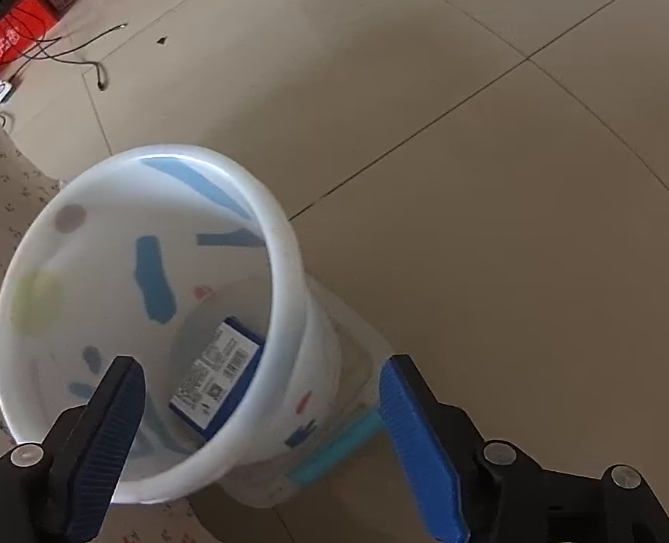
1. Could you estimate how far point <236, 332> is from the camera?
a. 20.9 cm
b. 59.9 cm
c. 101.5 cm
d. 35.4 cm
d. 35.4 cm
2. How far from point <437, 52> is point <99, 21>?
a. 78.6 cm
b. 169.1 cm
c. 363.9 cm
a. 78.6 cm
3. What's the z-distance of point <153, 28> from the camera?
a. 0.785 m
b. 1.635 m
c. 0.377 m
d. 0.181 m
a. 0.785 m
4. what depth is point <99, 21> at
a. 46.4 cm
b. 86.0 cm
b. 86.0 cm
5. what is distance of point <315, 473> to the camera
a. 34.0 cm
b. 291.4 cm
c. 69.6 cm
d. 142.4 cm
a. 34.0 cm
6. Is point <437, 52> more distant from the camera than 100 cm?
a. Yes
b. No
b. No
